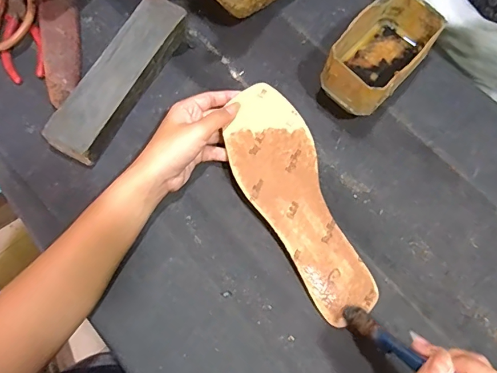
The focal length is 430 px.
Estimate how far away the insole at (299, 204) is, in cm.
41.4
